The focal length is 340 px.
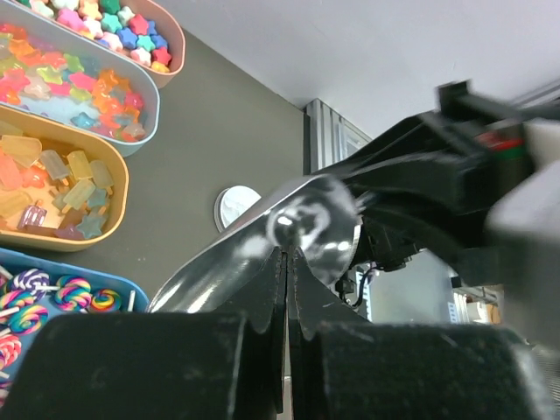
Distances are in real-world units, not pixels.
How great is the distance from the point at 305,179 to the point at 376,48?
1.689 ft

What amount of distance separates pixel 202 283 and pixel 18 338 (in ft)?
0.696

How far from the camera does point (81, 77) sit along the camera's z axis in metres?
0.344

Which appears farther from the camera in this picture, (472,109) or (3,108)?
(3,108)

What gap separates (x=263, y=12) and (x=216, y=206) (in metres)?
0.319

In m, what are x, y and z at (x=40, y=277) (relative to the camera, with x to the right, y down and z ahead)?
(-0.191, 0.053, 0.265)

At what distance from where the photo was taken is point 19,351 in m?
0.250

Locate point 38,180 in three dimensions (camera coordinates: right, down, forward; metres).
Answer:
(-0.215, -0.026, 0.295)

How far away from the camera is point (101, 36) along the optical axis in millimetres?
374

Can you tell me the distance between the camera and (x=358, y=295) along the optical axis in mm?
582

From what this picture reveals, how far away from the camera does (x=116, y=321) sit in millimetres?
34

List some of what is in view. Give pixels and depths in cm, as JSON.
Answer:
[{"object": "candies", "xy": [84, 87], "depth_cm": 34.5}]

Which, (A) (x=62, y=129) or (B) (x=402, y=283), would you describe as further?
(B) (x=402, y=283)

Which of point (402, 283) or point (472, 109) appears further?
point (402, 283)

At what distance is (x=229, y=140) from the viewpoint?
48.7 centimetres

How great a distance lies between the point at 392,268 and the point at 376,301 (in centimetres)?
16.3

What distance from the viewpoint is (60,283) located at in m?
0.274

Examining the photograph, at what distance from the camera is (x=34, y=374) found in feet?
0.101
